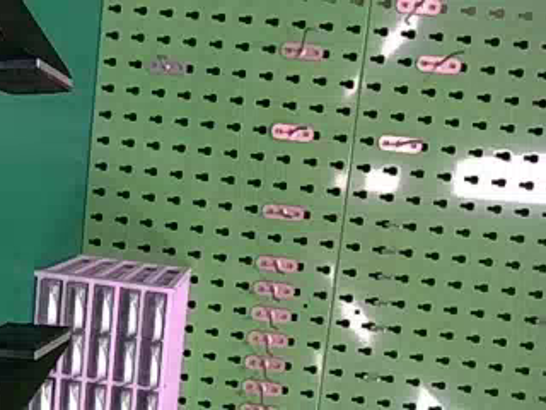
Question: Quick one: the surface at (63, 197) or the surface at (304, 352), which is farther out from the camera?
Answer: the surface at (304, 352)

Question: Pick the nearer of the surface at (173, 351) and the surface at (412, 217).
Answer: the surface at (173, 351)

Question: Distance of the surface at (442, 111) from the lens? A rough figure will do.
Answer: around 70 cm

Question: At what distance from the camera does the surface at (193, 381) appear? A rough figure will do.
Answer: around 71 cm

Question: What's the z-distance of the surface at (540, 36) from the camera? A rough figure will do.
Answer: around 70 cm

